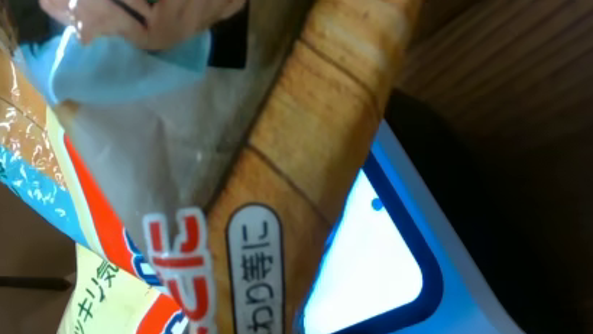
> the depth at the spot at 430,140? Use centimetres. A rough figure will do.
approximately 19 centimetres
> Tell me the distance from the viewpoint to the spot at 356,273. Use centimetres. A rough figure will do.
approximately 16 centimetres
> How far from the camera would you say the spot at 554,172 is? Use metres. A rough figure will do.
approximately 0.19 metres
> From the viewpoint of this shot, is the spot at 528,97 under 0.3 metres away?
yep
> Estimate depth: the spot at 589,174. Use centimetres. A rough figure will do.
approximately 18 centimetres
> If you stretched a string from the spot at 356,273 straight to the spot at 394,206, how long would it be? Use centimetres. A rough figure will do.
approximately 3 centimetres
